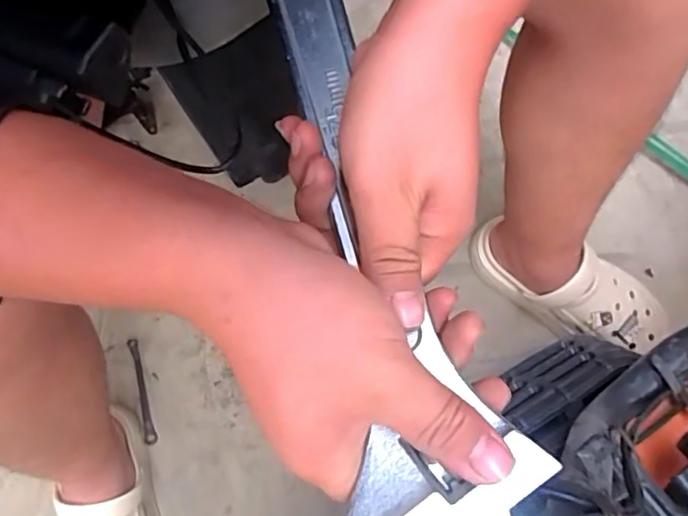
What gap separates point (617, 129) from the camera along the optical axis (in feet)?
1.499

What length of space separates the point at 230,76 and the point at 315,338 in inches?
19.69

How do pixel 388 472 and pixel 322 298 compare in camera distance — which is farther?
pixel 388 472

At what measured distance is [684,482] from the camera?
43.0 cm

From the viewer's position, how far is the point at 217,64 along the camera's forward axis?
61.0cm

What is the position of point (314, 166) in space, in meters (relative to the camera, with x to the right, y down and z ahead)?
(-0.013, -0.039, 0.265)

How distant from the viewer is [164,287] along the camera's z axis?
20.9cm

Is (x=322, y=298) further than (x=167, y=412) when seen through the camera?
No

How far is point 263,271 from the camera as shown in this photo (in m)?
0.211

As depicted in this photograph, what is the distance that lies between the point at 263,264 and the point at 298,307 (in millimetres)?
20

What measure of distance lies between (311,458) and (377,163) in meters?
0.118

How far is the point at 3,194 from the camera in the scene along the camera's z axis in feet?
0.683

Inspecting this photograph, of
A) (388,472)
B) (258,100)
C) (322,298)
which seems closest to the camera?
(322,298)

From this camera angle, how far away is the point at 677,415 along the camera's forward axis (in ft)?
1.774

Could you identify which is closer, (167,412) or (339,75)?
(339,75)

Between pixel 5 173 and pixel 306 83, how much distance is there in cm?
14.2

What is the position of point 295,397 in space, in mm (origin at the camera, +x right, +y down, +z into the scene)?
(-17, 50, 206)

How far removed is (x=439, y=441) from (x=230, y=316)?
8.9cm

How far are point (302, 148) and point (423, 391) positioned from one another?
0.408 feet

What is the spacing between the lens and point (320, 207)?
0.273m

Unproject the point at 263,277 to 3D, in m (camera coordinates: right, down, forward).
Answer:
(-0.029, 0.008, 0.211)

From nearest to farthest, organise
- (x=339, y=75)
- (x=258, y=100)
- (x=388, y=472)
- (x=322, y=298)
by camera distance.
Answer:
1. (x=322, y=298)
2. (x=388, y=472)
3. (x=339, y=75)
4. (x=258, y=100)

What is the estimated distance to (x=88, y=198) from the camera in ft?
0.693
